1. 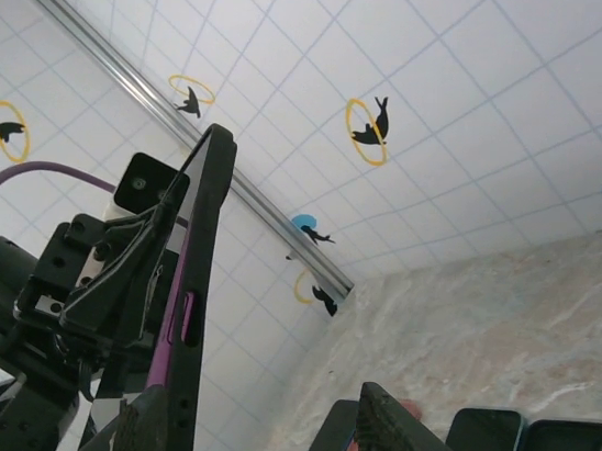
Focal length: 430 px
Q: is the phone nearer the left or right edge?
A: right
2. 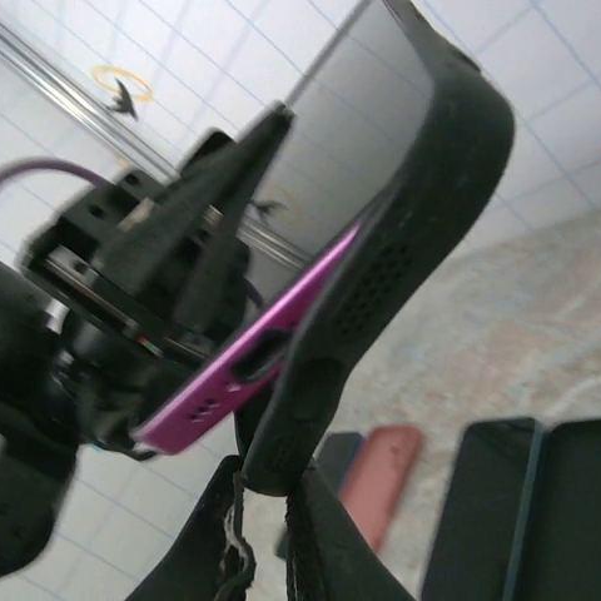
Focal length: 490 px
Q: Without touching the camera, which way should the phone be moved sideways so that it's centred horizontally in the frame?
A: left
